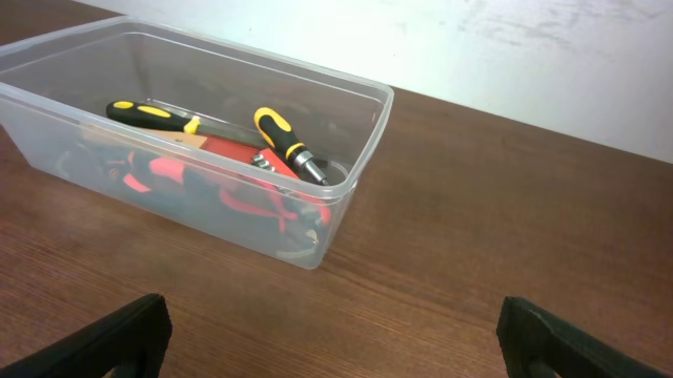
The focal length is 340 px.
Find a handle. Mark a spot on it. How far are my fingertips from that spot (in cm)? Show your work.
Where the fingertips would meet: at (332, 312), depth: about 9.5 cm
Handle: at (143, 116), depth: about 37.1 cm
Forward = object depth - fingertip depth = 37.1 - 9.5 = 27.6 cm
Right of the fingertips: about -20.8 cm
Down from the fingertips: about -11.3 cm
Total distance = sqrt(forward^2 + right^2 + down^2) = sqrt(27.6^2 + (-20.8)^2 + (-11.3)^2) = 36.4 cm
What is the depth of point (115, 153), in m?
0.256
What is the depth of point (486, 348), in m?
0.252
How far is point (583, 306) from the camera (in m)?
0.295
